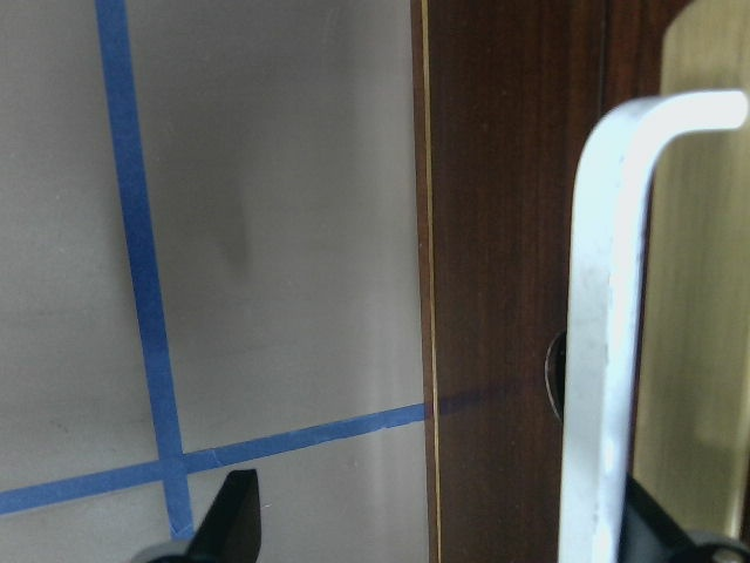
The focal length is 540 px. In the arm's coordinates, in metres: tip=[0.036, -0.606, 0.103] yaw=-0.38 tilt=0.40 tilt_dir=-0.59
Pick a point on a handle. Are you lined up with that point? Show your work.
Handle: at (624, 147)
Spot straight below the gripper: (318, 365)
Error right in the image ~ 0.018 m
Error up in the image ~ 0.092 m
Image right, in the arm's axes = (cos(yaw), sin(yaw)) = (cos(-0.38), sin(-0.38)) = (0.929, -0.371)
Image up, in the arm's axes = (-sin(yaw), cos(yaw)) = (0.371, 0.929)
Move = error right * image right + error up * image up = 0.018 * (0.929, -0.371) + 0.092 * (0.371, 0.929) = (0.051, 0.079) m
Target = tip + move = (0.036, -0.606) + (0.051, 0.079) = (0.087, -0.527) m
Distance to move = sqrt(0.051**2 + 0.079**2) = 0.094 m
Lined up (within 0.02 m)? 0.094 >= 0.02, so no
